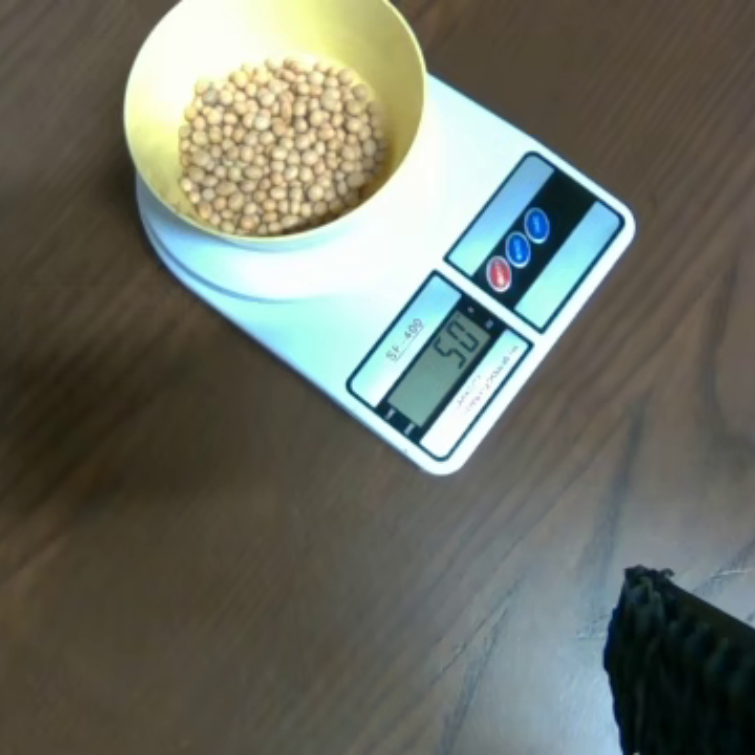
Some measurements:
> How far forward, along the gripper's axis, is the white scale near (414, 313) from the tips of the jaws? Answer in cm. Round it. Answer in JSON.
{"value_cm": 21}
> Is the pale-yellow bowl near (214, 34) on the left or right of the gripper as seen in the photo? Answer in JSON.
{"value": "left"}
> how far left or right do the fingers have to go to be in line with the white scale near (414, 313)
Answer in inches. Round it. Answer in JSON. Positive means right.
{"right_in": 2}
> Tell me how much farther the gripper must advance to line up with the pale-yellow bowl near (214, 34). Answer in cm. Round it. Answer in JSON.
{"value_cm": 25}
